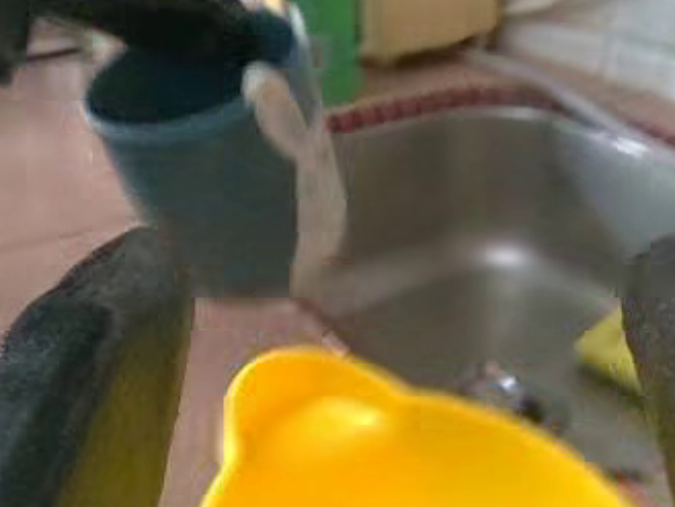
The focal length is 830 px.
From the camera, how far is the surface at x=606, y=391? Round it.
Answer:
59 cm
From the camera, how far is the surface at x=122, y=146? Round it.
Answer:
26 cm
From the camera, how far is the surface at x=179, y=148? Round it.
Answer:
25 cm
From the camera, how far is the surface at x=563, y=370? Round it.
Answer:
61 cm
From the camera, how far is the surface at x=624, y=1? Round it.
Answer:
68 cm
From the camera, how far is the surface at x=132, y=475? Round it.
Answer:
8 cm
